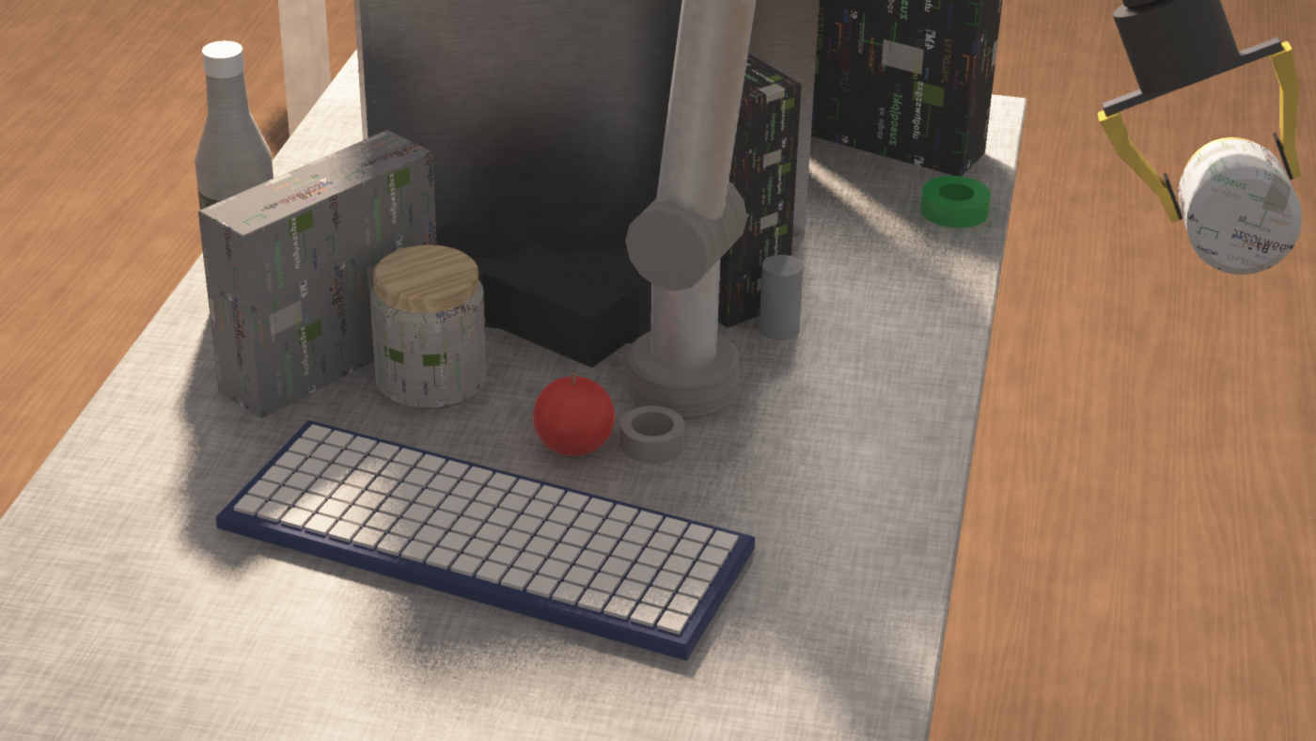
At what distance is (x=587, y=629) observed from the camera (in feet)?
4.811

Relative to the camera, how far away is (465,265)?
5.469 feet

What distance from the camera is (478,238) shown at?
6.120ft

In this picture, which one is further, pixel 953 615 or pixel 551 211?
pixel 953 615

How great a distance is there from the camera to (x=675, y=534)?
153.4 cm

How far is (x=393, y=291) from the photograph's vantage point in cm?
163.5

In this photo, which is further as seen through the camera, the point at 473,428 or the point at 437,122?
the point at 437,122

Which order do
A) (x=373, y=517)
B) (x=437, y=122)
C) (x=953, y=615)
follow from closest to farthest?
(x=373, y=517), (x=437, y=122), (x=953, y=615)

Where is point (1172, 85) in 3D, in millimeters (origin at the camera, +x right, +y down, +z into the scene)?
(323, -179, 1376)

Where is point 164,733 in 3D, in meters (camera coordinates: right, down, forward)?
(-0.310, 0.228, 1.383)

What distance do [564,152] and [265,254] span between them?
32.4 centimetres

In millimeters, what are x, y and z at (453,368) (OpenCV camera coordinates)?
(-155, -2, 1665)

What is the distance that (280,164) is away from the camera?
2.011 metres

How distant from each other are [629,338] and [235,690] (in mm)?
489

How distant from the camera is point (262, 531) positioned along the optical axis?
153.9cm

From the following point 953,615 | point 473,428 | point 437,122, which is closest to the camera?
point 473,428

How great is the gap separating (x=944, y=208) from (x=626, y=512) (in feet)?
1.714

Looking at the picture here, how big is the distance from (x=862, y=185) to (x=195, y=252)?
149.6 cm

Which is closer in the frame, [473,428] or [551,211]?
[473,428]

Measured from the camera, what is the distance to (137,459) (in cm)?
162.6

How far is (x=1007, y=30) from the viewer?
3.908 meters

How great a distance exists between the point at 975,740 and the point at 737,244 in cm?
85.6

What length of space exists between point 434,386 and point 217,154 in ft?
0.820
